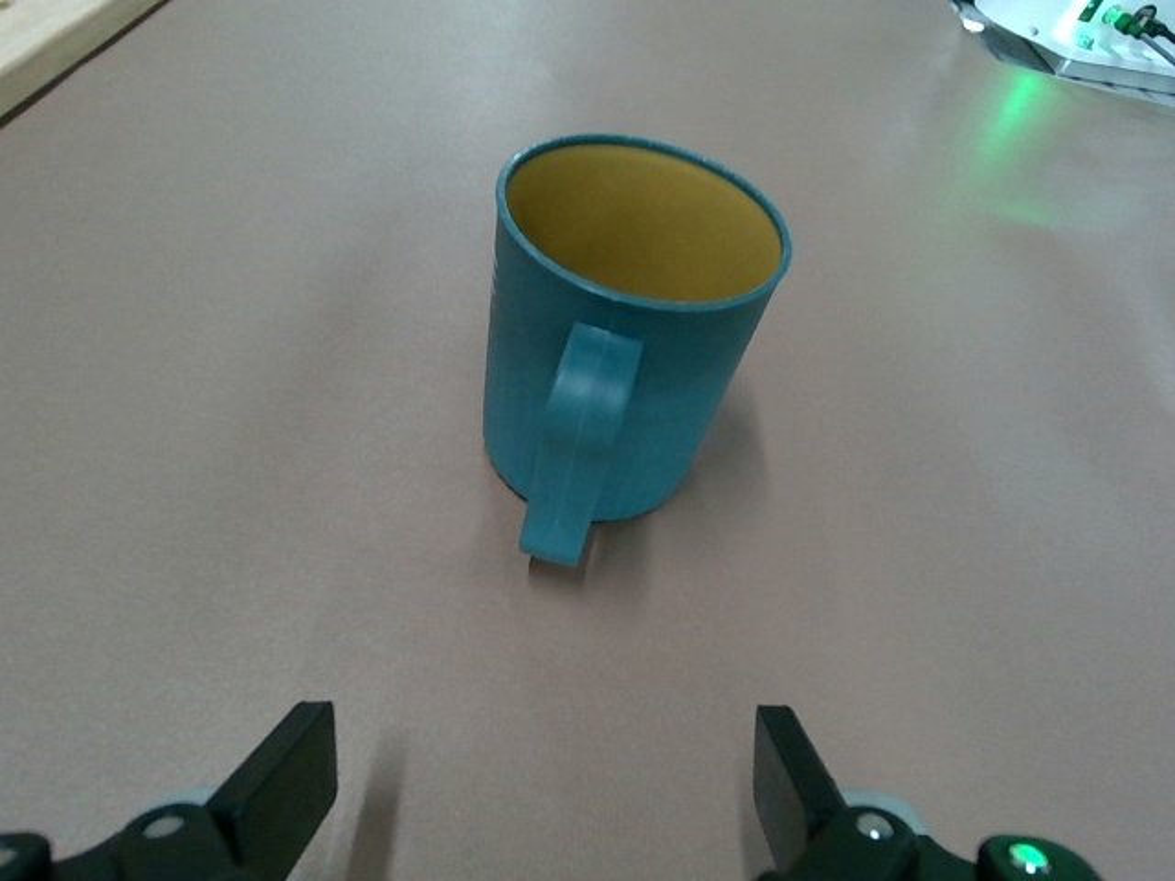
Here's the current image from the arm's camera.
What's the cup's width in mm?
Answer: Edge to edge, the cup spans 70 millimetres.
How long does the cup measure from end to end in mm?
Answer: A ruler laid along the cup would read about 117 millimetres.
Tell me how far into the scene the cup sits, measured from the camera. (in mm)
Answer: The cup sits 238 millimetres from the camera.
